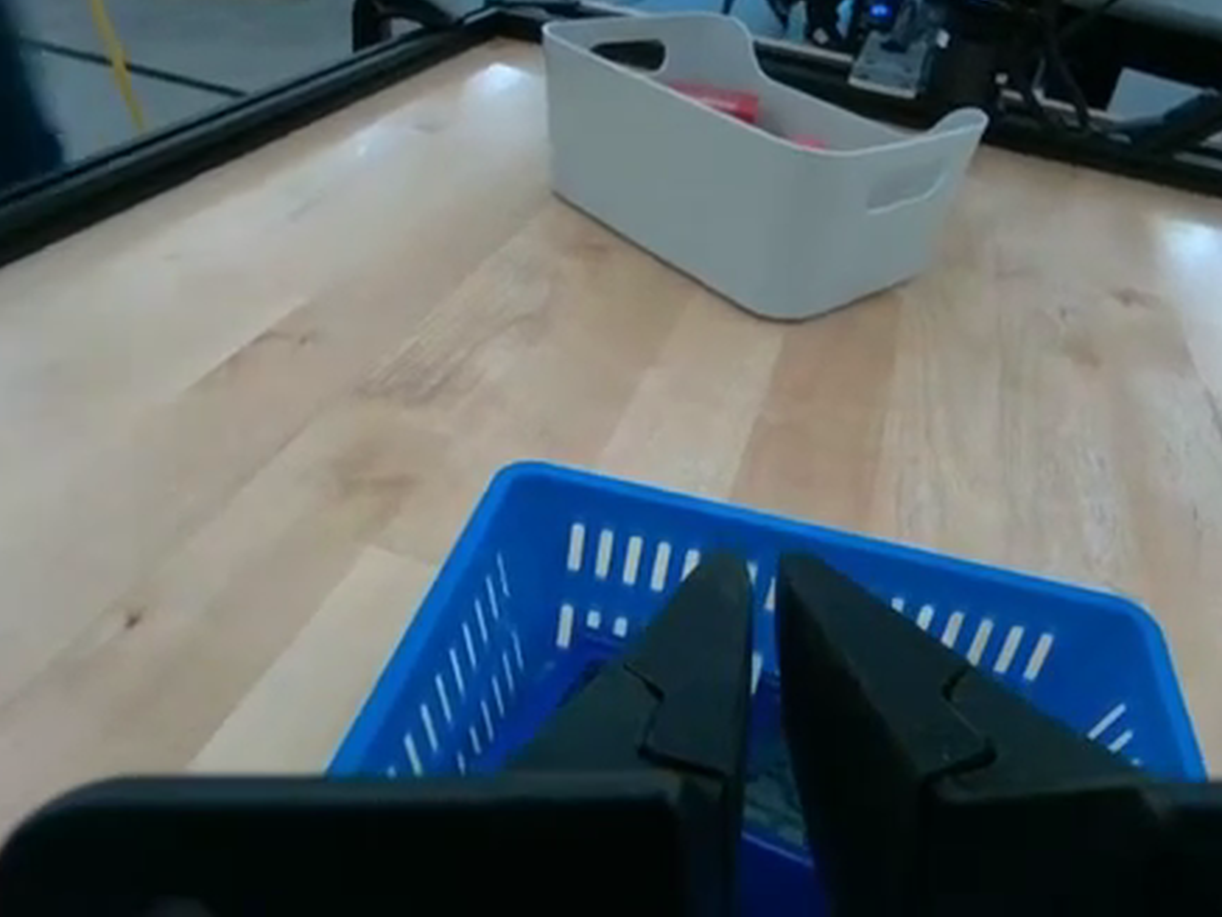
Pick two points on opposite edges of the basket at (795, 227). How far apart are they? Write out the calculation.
Physical size ~ 20.0 cm
Edges: (548, 93), (933, 237)
Apparent size = sqrt((933 - 548)**2 + (237 - 93)**2) = 411 px
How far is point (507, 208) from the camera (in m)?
0.468
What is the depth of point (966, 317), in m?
0.438
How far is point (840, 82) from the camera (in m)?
0.690
